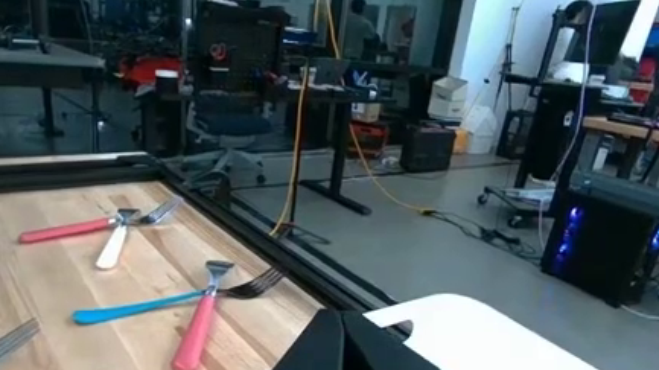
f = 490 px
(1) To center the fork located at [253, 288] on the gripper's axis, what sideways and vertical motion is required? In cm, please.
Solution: 5.4 centimetres left / 15.4 centimetres down.
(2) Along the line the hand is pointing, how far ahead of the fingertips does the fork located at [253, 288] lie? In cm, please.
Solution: About 34.0 centimetres.
